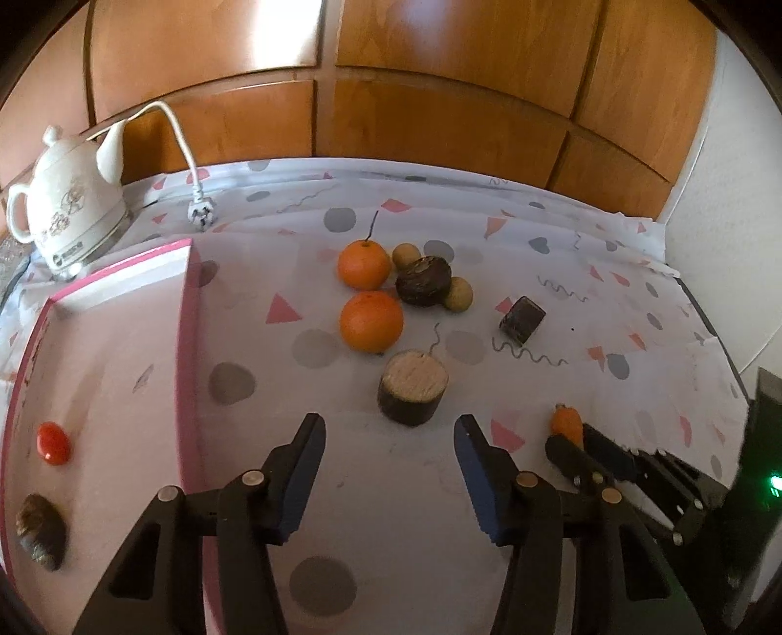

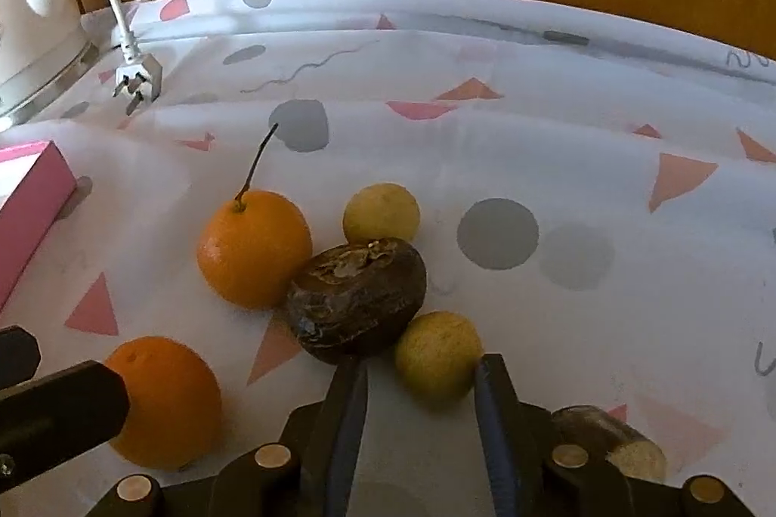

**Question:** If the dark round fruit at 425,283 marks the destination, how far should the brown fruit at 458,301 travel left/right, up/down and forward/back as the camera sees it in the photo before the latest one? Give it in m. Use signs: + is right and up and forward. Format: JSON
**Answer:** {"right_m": -0.026, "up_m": 0.011, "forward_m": -0.010}

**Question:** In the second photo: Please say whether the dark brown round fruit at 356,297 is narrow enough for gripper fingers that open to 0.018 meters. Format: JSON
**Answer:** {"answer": false}

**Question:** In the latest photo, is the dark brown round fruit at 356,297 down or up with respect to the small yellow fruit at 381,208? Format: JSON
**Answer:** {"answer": "down"}

